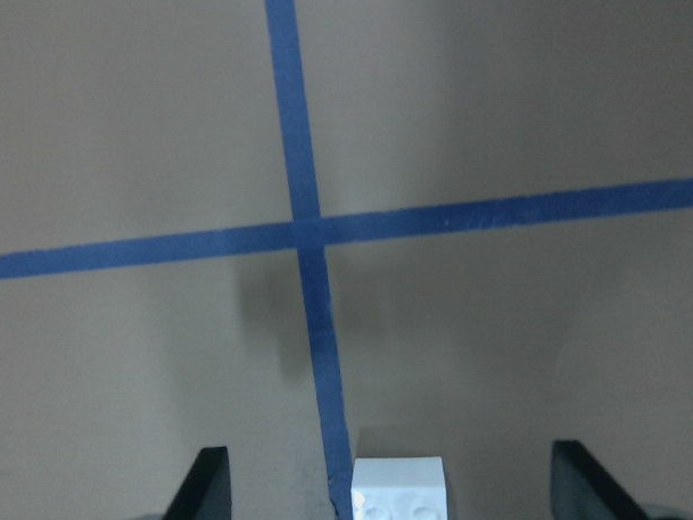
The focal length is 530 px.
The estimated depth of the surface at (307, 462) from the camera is 199 mm.
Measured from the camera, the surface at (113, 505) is 211 mm away.
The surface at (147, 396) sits 202 mm from the camera.
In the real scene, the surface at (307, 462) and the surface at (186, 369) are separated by 58 mm, point to point.
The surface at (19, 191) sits 194 mm from the camera.
